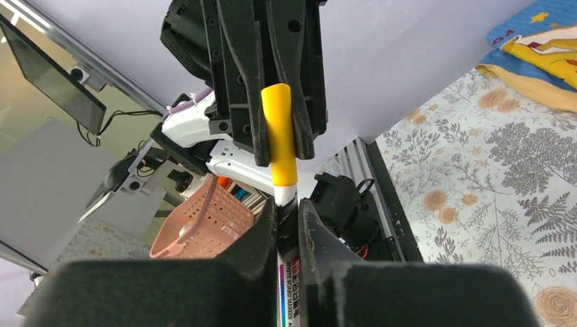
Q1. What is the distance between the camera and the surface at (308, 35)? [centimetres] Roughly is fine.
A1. It's about 19 centimetres away.

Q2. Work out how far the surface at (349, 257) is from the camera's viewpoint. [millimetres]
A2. Estimated at 80 millimetres.

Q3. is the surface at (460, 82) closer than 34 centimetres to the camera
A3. no

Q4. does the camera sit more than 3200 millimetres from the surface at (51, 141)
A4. no

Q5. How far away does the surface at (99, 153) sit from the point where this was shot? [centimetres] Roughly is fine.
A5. The surface at (99, 153) sits about 226 centimetres away.

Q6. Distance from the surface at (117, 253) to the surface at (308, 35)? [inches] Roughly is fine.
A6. About 91 inches, straight-line.

